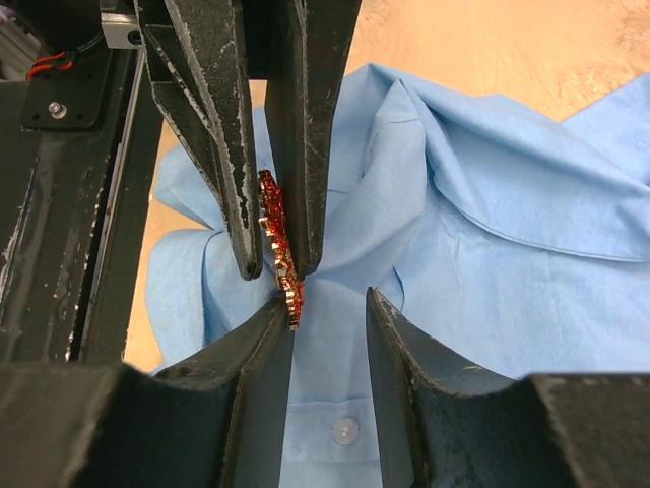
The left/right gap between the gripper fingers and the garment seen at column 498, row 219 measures 11.9 cm right.
